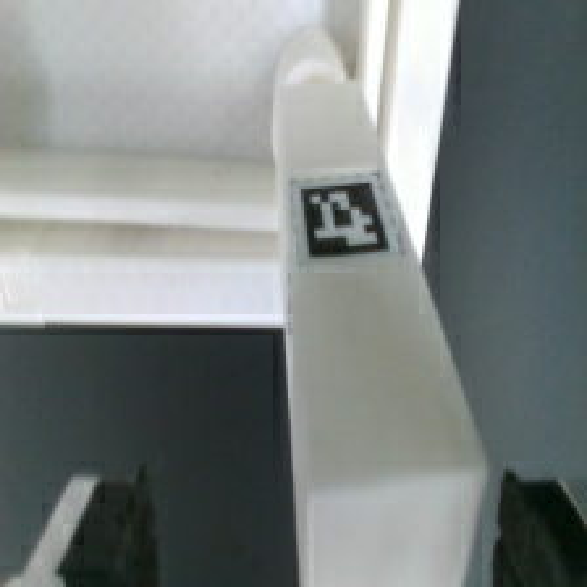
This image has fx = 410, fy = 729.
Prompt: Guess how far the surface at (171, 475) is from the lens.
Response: The surface at (171, 475) is at a depth of 26.1 centimeters.

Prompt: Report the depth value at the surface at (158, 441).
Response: The camera sees the surface at (158, 441) at a depth of 25.3 centimeters.

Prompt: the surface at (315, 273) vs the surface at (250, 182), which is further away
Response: Between the surface at (315, 273) and the surface at (250, 182), the more distant from the lens is the surface at (250, 182).

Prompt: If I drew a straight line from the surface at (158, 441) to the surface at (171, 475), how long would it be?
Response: The direct distance between the surface at (158, 441) and the surface at (171, 475) works out to 1.7 centimeters.

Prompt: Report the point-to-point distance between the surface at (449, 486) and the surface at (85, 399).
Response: The estimated distance from the surface at (85, 399) to the surface at (449, 486) is 22.7 centimeters.

